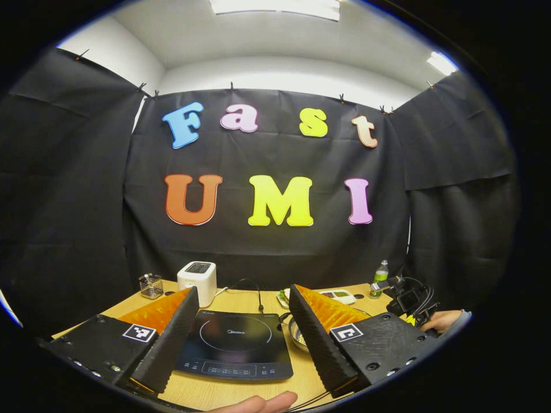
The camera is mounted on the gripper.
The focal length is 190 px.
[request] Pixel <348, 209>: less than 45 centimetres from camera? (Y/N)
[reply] N
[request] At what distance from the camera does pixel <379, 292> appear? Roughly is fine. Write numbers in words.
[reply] Sixty centimetres
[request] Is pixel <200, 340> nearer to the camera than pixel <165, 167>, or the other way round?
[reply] Pixel <200, 340>
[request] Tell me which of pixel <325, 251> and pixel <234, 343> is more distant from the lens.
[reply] Pixel <325, 251>
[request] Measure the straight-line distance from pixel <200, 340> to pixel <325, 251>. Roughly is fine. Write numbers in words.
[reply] Seventy-seven centimetres
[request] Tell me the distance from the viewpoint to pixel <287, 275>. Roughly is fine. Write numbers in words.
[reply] Eighty-nine centimetres
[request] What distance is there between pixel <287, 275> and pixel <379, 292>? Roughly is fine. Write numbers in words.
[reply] Forty-eight centimetres
